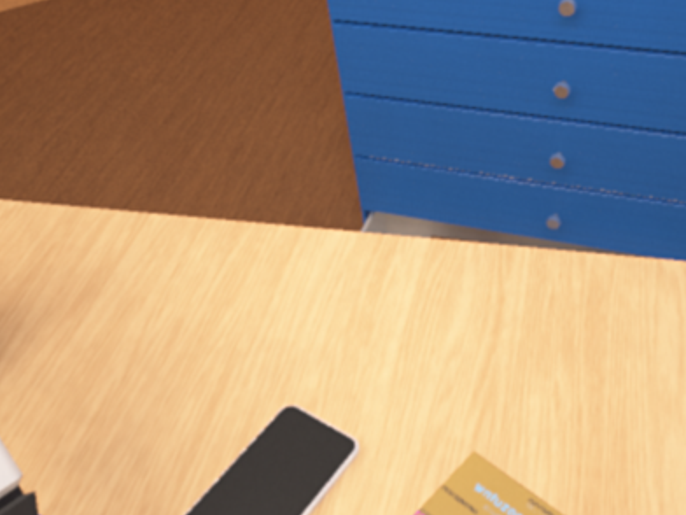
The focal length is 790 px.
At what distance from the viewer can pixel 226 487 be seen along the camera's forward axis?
1.896 ft

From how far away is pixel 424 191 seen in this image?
1.64 metres

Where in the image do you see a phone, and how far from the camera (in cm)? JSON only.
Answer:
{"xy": [252, 510], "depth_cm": 56.1}

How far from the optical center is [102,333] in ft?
2.36

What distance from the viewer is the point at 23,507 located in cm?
42.2

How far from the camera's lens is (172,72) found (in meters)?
2.62

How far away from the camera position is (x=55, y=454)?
2.075 ft

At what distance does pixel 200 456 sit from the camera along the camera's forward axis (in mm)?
611

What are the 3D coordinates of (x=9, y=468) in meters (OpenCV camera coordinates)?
(-0.175, 0.111, 0.431)

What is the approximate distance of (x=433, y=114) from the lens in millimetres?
1497

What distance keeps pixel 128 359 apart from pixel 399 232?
1.25 metres

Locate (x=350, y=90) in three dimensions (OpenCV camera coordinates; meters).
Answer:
(0.017, -0.323, 1.534)

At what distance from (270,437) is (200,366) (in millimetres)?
106
